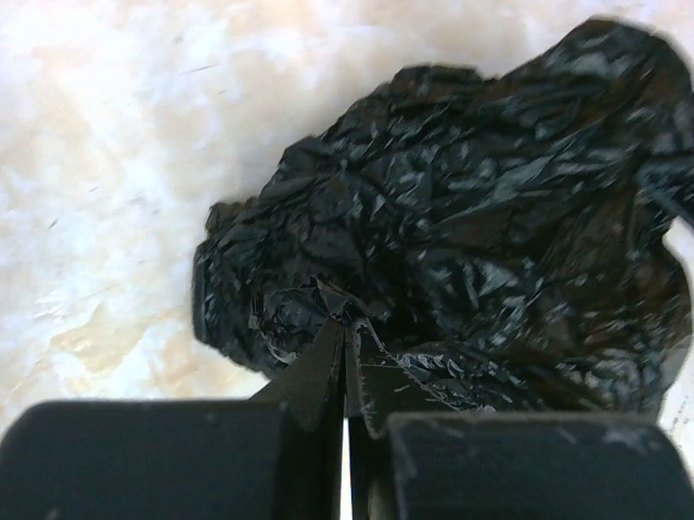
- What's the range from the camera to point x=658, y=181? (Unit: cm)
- 17.0 centimetres.
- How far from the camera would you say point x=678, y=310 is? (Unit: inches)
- 6.9 inches.
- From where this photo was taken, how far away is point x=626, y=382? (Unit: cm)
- 17.3 centimetres.
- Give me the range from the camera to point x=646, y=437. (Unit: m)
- 0.032 metres.
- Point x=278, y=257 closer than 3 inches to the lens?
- No.
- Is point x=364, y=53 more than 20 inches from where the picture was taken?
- No.
